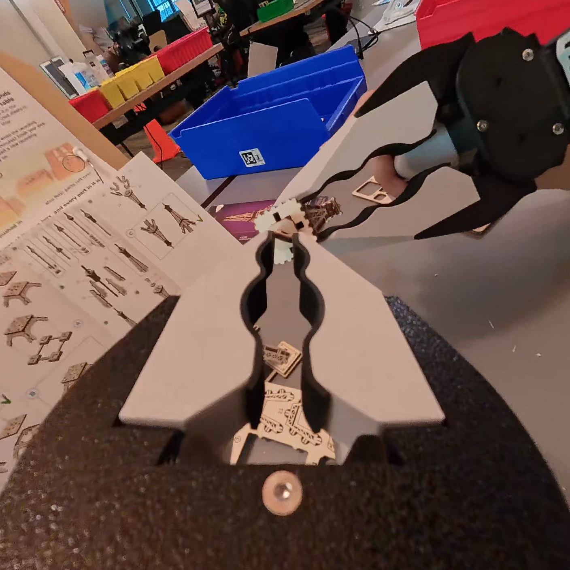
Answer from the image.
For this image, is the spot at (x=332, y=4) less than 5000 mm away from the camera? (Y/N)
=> Y
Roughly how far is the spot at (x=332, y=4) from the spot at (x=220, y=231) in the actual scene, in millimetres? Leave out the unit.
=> 3480
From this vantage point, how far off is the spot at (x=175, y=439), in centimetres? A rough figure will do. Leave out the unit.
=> 6
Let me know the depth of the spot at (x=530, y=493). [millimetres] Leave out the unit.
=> 56
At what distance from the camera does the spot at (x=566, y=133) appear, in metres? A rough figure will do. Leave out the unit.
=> 0.17
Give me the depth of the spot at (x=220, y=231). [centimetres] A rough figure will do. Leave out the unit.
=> 39
